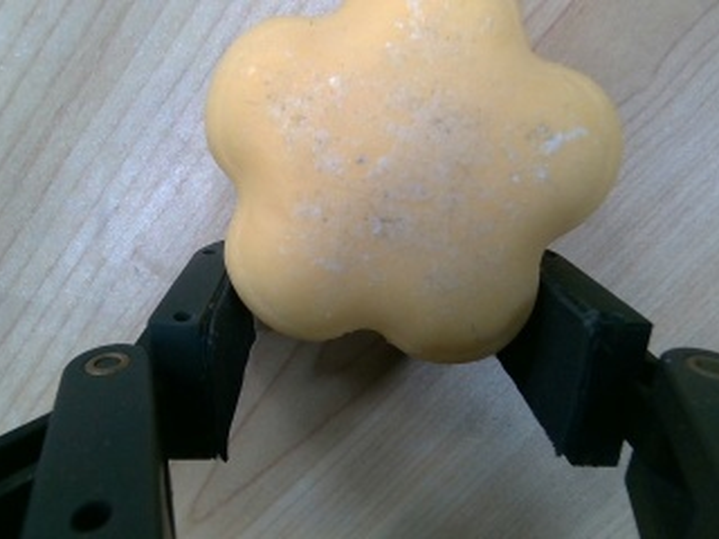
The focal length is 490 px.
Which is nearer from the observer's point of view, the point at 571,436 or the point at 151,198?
the point at 571,436

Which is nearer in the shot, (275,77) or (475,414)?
(275,77)

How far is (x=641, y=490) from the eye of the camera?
0.071 meters

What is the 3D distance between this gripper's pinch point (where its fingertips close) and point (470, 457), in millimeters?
48

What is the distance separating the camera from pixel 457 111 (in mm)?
63

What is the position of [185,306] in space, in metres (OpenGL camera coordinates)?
(-0.026, -0.006, -0.071)

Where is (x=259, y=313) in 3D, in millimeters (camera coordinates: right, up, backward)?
(-15, -7, -72)

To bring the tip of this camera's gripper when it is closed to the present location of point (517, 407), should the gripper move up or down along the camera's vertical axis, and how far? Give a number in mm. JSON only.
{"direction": "down", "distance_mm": 29}

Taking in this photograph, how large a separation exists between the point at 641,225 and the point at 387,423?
70 mm

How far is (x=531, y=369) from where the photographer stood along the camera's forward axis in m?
0.082

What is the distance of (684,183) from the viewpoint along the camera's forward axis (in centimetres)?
10.6

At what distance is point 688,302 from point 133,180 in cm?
12.3

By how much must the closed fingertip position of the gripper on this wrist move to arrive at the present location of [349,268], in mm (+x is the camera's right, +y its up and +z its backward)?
(-3, 2, 45)

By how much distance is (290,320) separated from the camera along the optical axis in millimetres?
70

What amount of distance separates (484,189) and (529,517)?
92mm

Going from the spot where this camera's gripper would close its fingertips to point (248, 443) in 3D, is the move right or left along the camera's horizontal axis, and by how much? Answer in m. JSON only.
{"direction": "left", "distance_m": 0.028}

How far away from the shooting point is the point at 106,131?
3.92 inches

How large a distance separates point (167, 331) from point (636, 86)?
3.97 inches

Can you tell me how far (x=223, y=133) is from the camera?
66 millimetres

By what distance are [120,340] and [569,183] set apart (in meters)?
0.096

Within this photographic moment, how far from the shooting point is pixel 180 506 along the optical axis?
0.380ft

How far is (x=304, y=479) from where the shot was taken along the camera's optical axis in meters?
0.115

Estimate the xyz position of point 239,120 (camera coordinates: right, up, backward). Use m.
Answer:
(-0.016, 0.020, -0.064)

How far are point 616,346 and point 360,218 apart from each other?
39 millimetres

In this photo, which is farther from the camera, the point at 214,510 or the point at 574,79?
the point at 214,510
